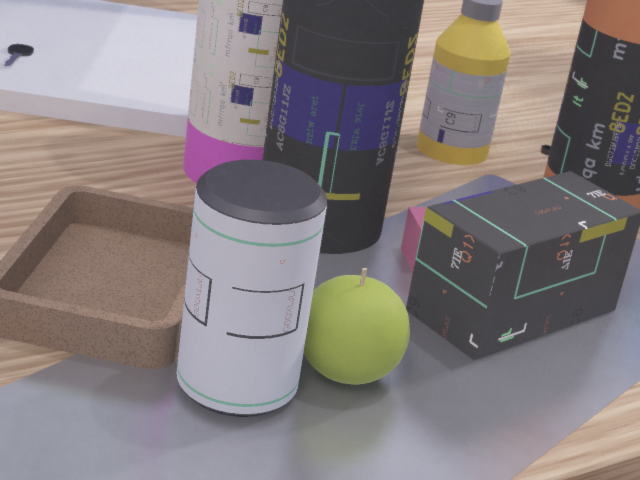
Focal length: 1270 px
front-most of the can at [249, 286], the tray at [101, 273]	The can.
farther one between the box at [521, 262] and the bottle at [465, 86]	The bottle.
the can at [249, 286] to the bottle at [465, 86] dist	39.6 centimeters.
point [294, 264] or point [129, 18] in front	Point [294, 264].
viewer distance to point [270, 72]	85.0 centimeters.
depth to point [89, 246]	79.5 centimeters.
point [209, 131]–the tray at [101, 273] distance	15.6 centimeters.
